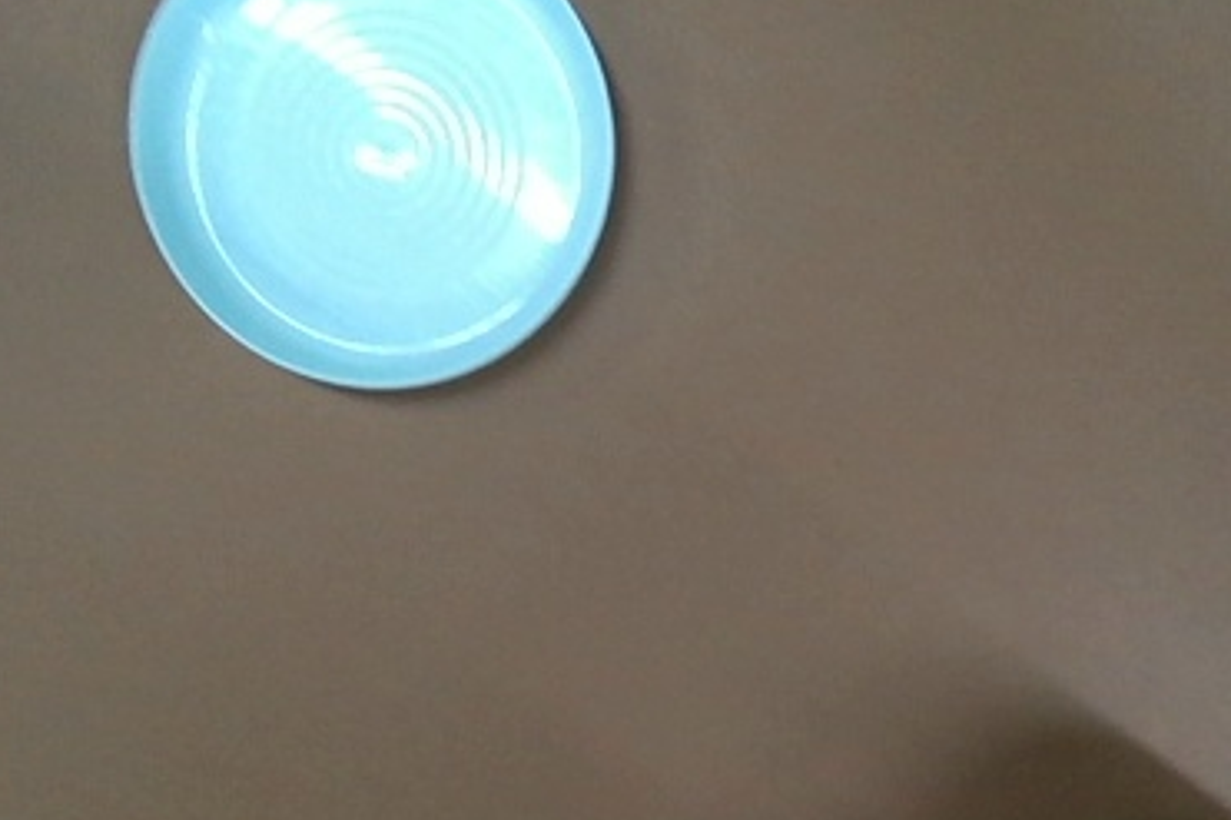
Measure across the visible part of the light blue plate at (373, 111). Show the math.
Physical size ≈ 18.5 cm
Opposite edges: (131, 137), (612, 137)
Size in the image = 612 − 131 = 481 px
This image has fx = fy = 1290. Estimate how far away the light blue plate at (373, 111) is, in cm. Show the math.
Distance from the camera = focal length × physical size ÷ size in the image = 1290 × 18.5 ÷ 481 = 49.6 cm
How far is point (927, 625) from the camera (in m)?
0.55
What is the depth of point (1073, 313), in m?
0.53
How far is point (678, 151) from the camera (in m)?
0.52
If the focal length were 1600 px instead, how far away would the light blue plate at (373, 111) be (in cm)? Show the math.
Distance from the camera = focal length × physical size ÷ size in the image = 1600 × 18.5 ÷ 481 = 61.5 cm
